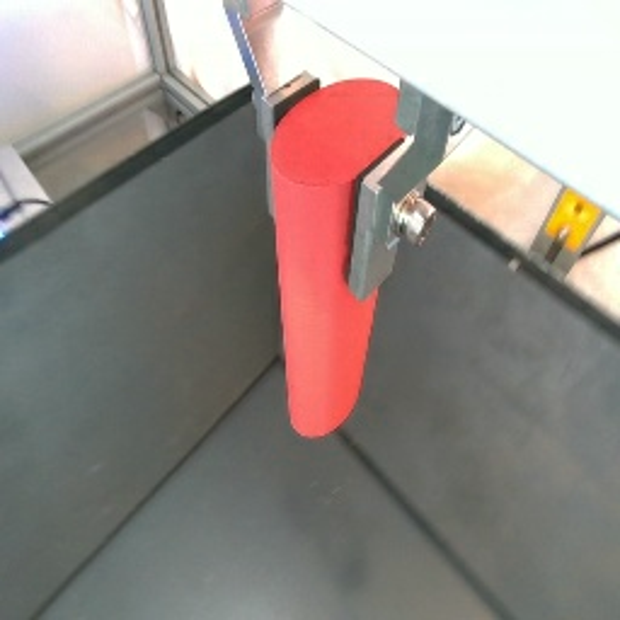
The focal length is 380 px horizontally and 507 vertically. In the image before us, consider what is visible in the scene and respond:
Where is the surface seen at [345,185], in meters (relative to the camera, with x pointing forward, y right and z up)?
(0.117, 0.013, 0.030)

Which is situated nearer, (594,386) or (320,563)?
(594,386)

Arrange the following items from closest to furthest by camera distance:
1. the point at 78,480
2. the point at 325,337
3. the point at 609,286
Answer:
the point at 325,337 → the point at 78,480 → the point at 609,286

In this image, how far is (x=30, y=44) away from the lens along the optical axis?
0.677 metres

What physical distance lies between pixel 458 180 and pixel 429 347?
0.165 meters

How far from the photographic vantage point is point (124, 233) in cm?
36.5

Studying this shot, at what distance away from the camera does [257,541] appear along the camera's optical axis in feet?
1.219

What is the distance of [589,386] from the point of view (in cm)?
31.2

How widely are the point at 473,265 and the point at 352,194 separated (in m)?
0.278

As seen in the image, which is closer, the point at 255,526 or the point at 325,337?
the point at 325,337

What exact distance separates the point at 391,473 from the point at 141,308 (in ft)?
0.921

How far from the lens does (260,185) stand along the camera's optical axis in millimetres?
441

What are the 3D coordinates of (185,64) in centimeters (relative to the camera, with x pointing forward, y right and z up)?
(78.7, -24.5, 39.0)

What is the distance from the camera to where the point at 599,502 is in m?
0.307

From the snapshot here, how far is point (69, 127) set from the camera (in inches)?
28.66

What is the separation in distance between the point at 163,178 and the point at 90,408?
7.14 inches

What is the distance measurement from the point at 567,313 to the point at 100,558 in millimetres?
459

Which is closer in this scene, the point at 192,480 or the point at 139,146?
the point at 192,480

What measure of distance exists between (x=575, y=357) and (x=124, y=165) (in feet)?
1.429

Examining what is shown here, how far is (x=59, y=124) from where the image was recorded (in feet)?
2.392

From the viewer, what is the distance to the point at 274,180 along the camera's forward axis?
0.125 m

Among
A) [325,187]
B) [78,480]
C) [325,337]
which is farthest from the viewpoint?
[78,480]

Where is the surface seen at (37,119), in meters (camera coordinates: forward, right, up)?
(0.734, -0.518, 0.283)
